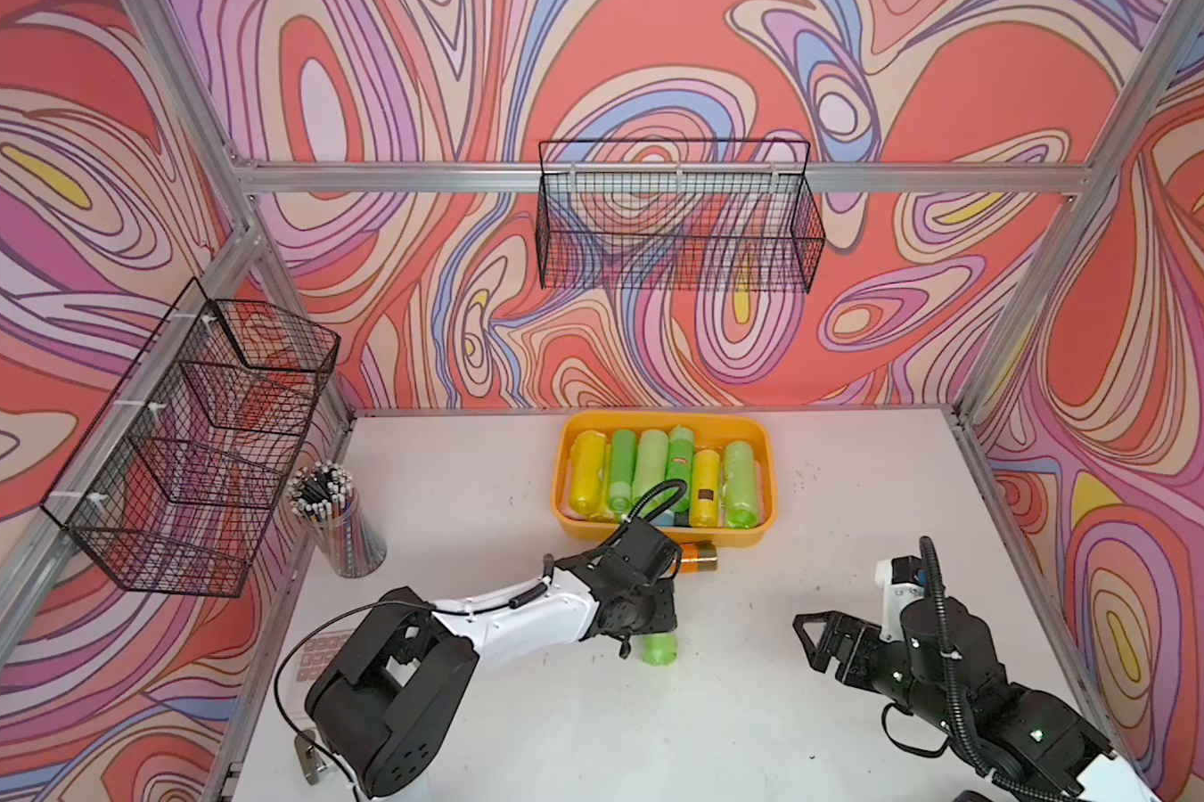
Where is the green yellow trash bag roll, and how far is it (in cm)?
(705, 505), 99.0 cm
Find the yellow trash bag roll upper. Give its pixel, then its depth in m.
(587, 463), 1.042 m
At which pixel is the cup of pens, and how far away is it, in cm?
(325, 499), 87.1 cm
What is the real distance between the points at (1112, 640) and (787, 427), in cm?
56.5
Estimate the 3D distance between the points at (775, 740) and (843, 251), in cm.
73.3
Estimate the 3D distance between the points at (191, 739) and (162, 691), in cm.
9.4
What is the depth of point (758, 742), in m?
0.85
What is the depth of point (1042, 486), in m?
1.05
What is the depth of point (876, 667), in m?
0.66
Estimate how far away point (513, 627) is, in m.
0.54
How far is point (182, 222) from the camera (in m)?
0.82
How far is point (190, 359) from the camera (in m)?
0.78
